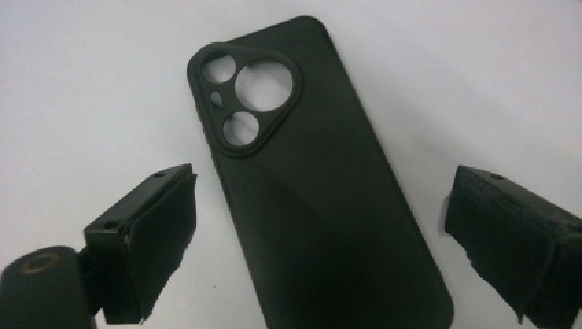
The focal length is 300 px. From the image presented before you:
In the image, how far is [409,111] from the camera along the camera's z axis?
15.1 cm

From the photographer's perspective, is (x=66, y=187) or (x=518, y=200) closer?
(x=518, y=200)

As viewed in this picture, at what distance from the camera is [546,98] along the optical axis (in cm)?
14.9

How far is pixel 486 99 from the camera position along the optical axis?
151 mm

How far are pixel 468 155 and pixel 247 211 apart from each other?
0.109 meters

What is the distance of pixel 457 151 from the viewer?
5.71 inches

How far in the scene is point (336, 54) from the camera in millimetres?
150

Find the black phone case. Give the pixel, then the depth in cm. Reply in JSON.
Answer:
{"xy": [302, 185], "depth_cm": 13.5}

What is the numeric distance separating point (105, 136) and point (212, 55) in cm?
7.1

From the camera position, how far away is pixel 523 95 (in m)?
0.150

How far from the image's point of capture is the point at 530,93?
150 millimetres

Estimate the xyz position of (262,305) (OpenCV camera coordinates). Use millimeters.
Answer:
(-12, 60, 126)

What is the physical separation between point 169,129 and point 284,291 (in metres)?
0.098

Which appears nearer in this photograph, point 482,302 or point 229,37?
point 482,302

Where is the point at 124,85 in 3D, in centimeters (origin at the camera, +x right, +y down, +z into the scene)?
(-9.1, -4.3, 16.2)

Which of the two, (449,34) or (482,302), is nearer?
(482,302)

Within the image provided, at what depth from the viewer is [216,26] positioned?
0.551ft
